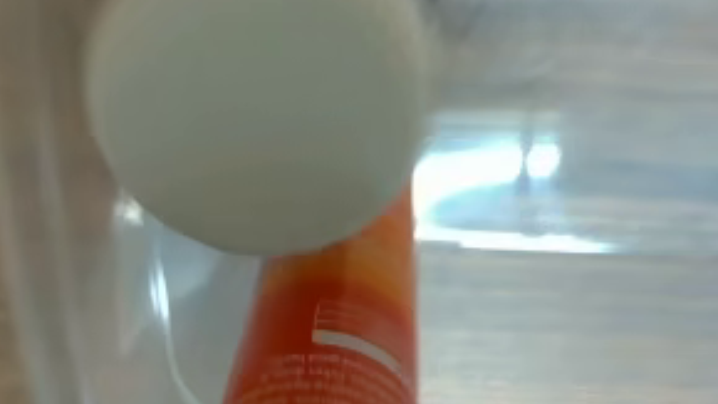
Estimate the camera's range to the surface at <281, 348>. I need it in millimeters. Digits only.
105

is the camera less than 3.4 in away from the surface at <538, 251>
No

